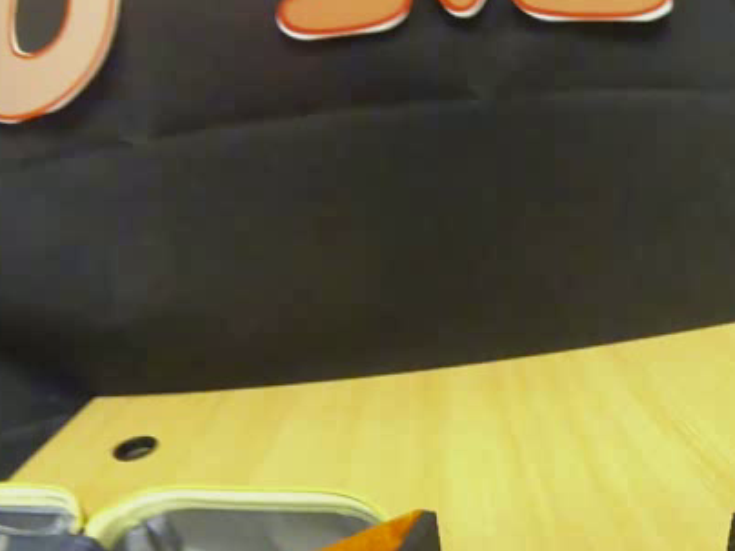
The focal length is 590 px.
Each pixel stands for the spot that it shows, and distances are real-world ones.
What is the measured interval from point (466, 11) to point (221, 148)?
0.28 metres

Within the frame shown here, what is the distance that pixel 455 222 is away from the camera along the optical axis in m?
0.58

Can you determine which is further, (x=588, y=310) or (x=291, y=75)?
(x=588, y=310)

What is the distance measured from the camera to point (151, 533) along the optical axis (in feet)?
1.18

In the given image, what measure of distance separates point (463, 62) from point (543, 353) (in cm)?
37.0

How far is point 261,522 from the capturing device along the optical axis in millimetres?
353

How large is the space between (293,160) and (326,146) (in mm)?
37

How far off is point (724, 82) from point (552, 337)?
0.38 metres

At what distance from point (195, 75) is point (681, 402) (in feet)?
1.93

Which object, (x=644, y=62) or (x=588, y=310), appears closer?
(x=644, y=62)

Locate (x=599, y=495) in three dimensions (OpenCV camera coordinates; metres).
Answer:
(0.157, 0.186, 0.373)

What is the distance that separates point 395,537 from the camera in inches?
5.21

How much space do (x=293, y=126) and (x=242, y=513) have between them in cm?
38.7

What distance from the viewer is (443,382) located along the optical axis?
614 millimetres

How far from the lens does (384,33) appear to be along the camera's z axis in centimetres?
50.9

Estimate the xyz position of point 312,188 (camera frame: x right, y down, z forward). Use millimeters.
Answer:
(-59, -96, 577)

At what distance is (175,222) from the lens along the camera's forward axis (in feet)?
1.99

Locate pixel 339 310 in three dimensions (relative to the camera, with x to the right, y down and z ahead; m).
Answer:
(-0.032, 0.041, 0.629)

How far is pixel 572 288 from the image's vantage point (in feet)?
1.97

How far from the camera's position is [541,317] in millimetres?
616
